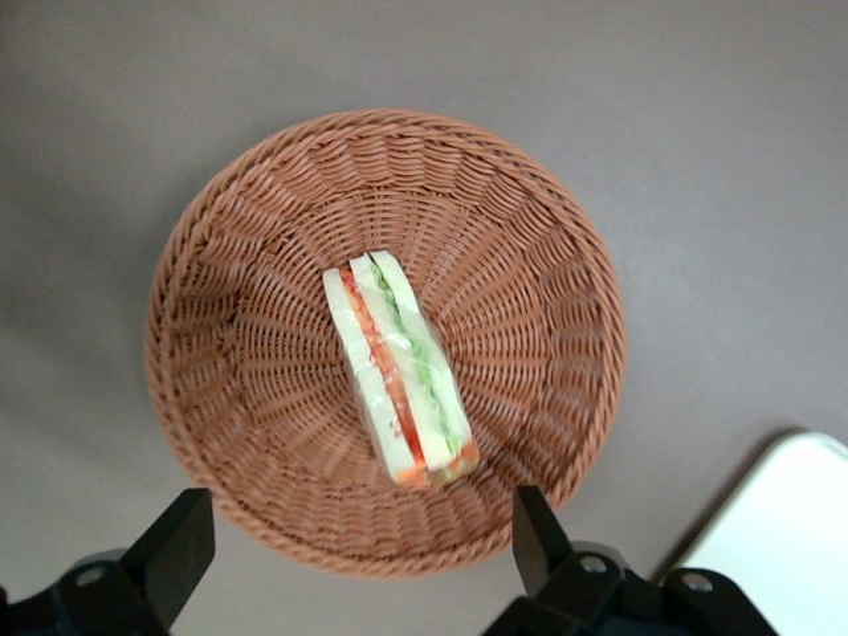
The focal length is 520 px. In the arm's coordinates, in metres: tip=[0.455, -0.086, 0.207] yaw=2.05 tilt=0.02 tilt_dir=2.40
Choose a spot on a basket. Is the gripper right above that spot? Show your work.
Basket: pixel (285, 358)
Where the gripper would land: (398, 400)
Offset right in the image ≈ -0.080 m
Offset up in the image ≈ 0.001 m
Image right, in the arm's axes = (cos(yaw), sin(yaw)) = (cos(2.05), sin(2.05)) = (-0.461, 0.887)
Image up, in the arm's axes = (-sin(yaw), cos(yaw)) = (-0.887, -0.461)
Move = offset right * image right + offset up * image up = -0.080 * (-0.461, 0.887) + 0.001 * (-0.887, -0.461) = (0.036, -0.071) m
Target = tip + move = (0.455, -0.086) + (0.036, -0.071) = (0.491, -0.157) m
Distance to move = sqrt(0.036^2 + (-0.071)^2) = 0.080 m
Lined up (within 0.02 m)? 0.080 >= 0.02, so no
